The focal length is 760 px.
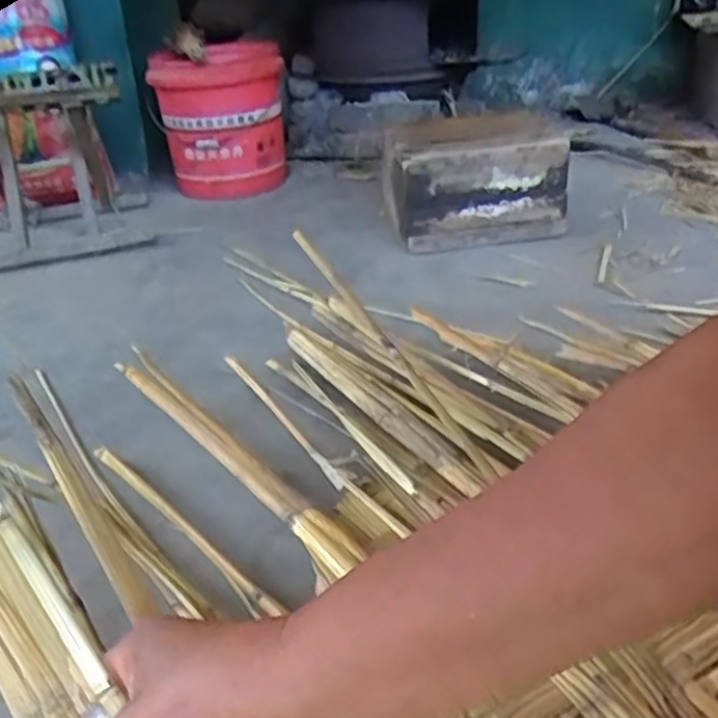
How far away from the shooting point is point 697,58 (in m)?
1.99

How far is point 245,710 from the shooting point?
0.816ft

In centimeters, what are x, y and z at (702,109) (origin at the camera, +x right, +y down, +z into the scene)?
(86.0, -62.4, 190.8)

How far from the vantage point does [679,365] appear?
0.26 metres

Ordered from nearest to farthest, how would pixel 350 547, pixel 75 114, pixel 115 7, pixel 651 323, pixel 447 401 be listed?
pixel 350 547
pixel 447 401
pixel 651 323
pixel 75 114
pixel 115 7

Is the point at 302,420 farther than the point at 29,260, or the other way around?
the point at 29,260

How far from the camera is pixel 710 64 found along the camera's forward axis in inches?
75.06

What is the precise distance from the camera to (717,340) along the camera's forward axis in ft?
0.86

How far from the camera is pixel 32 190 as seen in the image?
4.815 ft

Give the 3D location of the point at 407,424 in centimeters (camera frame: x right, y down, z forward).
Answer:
(4.2, 5.8, 66.7)

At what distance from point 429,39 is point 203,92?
0.63m

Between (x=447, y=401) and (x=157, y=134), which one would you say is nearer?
(x=447, y=401)

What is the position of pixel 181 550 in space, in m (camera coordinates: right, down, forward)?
(-0.142, 0.153, 0.611)

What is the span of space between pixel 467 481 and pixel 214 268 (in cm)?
72.6

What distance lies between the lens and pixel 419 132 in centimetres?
126.2

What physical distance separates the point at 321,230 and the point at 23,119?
542mm

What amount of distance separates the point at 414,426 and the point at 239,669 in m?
0.42

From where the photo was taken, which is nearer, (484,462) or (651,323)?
(484,462)

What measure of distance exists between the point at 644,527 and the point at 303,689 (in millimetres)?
122

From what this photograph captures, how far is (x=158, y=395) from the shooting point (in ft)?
2.29

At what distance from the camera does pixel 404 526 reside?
1.896ft

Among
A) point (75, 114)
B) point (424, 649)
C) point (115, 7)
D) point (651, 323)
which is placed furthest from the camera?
point (115, 7)

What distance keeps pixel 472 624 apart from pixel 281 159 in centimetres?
151.3
